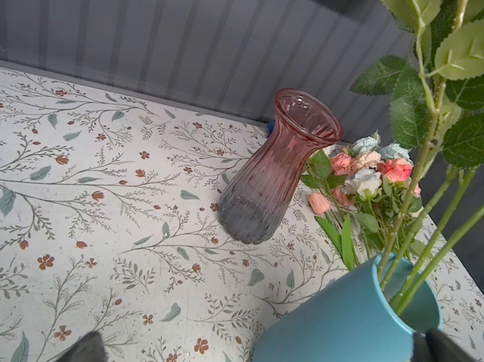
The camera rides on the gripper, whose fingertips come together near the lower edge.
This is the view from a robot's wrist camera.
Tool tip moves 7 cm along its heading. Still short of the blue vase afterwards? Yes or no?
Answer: yes
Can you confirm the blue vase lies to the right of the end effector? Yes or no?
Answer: yes
